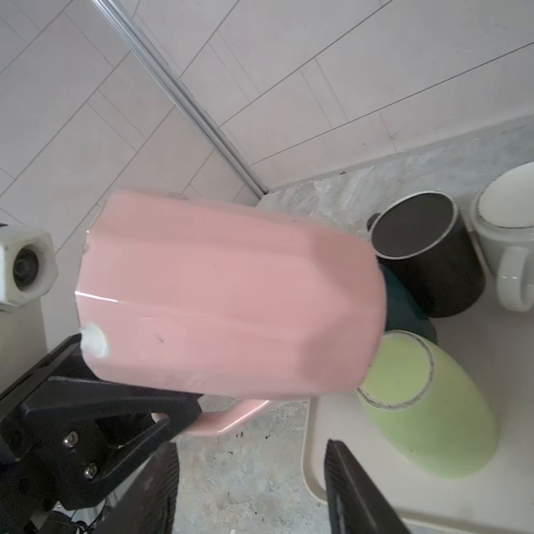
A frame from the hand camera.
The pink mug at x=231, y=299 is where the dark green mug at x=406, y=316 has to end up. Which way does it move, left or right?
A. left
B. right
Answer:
A.
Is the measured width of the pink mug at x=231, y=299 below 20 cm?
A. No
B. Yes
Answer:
B.
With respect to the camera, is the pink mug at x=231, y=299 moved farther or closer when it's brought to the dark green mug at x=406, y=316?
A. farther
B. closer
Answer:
A.
